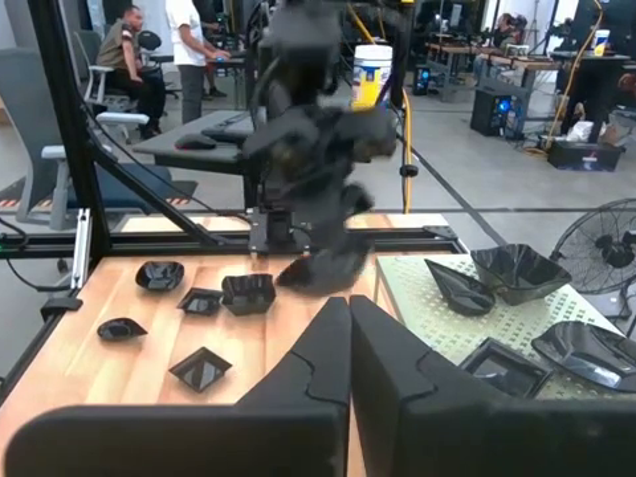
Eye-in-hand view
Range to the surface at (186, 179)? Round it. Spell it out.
Eleven feet.
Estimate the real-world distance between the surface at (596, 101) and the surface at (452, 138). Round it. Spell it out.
Four feet.
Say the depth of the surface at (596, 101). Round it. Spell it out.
Thirteen feet.
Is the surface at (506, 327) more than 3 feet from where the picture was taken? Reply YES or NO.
NO.
